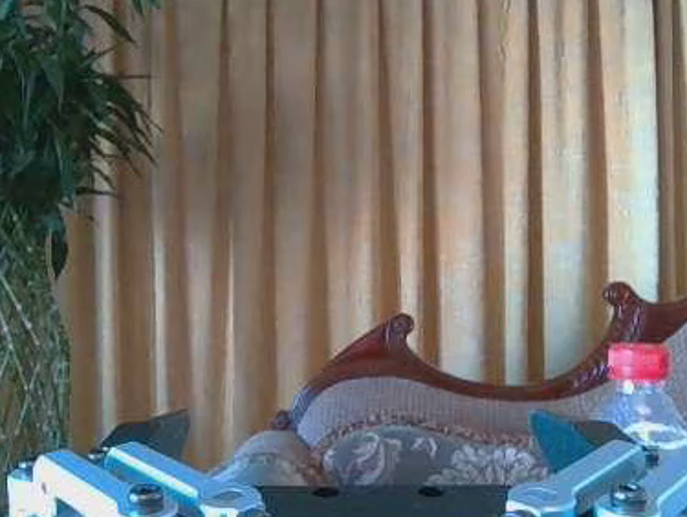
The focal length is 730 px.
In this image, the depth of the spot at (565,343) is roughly 7.8 feet.
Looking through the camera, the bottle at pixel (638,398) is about 1.3 feet away.
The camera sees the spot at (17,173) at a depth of 5.8 feet.
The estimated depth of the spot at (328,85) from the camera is 8.1 feet.
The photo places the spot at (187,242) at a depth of 8.3 feet.
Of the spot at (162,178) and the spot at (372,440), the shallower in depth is the spot at (372,440).
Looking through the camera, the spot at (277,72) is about 8.1 feet away.
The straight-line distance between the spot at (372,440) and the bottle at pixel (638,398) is 4.2 feet.
